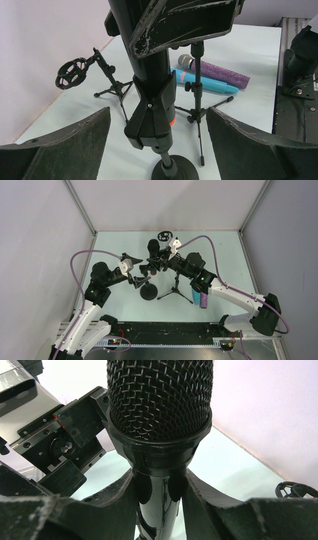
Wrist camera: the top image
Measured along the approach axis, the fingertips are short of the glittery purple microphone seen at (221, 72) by 11.3 in.
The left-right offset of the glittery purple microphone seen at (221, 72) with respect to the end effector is 7.6 in to the right.
